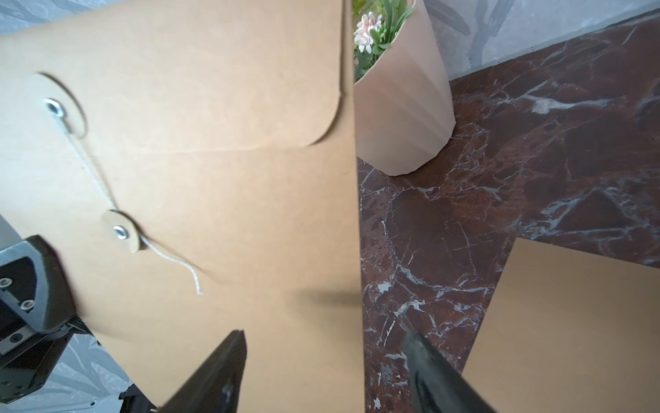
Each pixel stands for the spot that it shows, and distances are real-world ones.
### Measure how far point x=578, y=285 and point x=493, y=184 are from each other.
12.6 centimetres.

### Depth of point x=293, y=163 from the viewer?
8.2 centimetres.

### Tell me the distance from the viewpoint to point x=493, y=184.
28.8 centimetres.

### Can you tell if point x=121, y=331 is closer to the camera than point x=387, y=214? (yes/no)
Yes.

### Give the 3D distance separating point x=293, y=163 and point x=398, y=149.
29.5 centimetres.

### please estimate depth for point x=387, y=291
32.2 centimetres.

